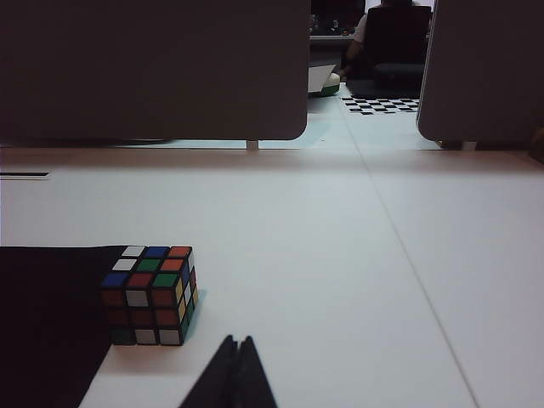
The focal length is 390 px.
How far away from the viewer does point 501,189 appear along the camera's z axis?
1.865ft

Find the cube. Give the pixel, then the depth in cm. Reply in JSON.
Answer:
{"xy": [152, 295], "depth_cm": 28.6}

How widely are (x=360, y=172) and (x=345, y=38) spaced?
315.9 cm

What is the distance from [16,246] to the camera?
441mm

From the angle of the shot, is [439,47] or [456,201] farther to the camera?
[439,47]

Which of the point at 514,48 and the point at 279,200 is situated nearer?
the point at 279,200

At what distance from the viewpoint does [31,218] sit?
0.50 metres

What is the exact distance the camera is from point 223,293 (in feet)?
1.20

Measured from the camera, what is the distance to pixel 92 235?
1.514ft

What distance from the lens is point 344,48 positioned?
3.52 meters

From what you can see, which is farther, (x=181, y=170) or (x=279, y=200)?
(x=181, y=170)

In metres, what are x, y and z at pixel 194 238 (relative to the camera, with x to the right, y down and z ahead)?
(-0.097, 0.042, 0.453)

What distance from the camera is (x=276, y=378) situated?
11.13 inches

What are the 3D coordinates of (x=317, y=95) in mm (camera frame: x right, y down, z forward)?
(121, -320, 1153)

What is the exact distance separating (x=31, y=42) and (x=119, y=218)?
38.3 centimetres

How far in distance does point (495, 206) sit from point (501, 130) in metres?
0.25

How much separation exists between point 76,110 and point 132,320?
538mm

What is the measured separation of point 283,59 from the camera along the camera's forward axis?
64.5cm
